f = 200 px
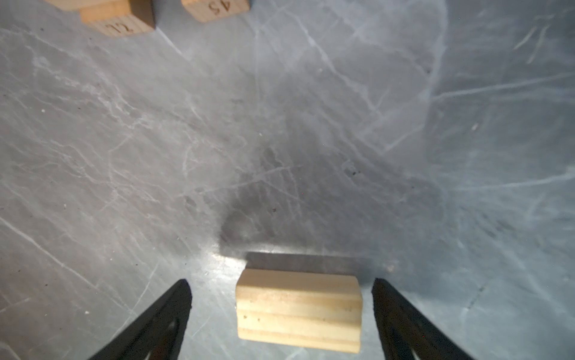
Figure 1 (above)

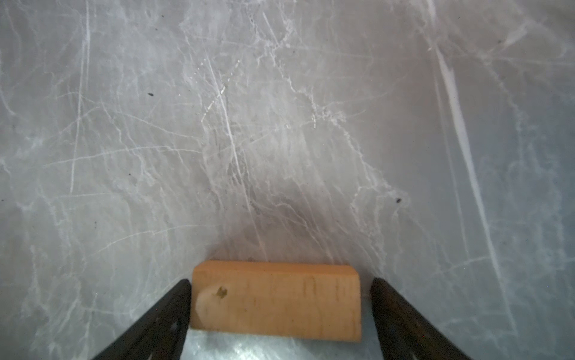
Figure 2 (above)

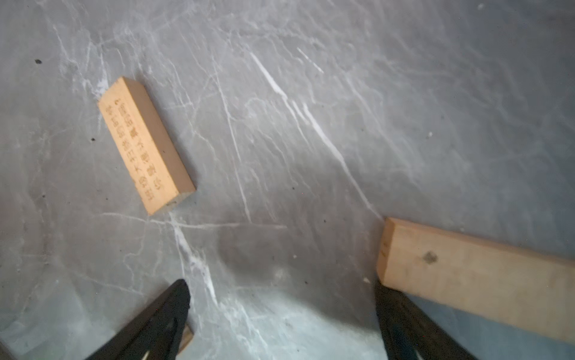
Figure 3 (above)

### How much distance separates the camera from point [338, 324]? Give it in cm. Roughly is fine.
10

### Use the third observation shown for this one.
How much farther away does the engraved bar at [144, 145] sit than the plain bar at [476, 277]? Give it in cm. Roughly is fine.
4

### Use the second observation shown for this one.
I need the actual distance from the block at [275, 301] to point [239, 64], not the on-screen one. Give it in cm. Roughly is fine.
12

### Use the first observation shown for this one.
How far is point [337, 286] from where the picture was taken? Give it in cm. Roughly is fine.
9

